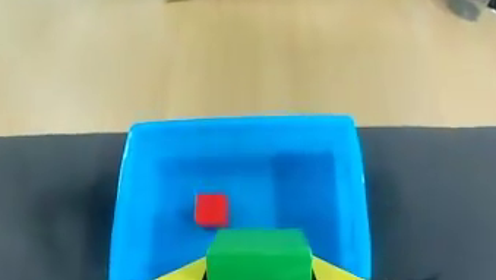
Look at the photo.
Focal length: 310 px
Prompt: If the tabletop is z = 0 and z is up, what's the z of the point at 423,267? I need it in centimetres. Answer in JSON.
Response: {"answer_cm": 0.0}

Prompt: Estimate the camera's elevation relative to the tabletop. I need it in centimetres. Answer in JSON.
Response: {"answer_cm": 32.6}

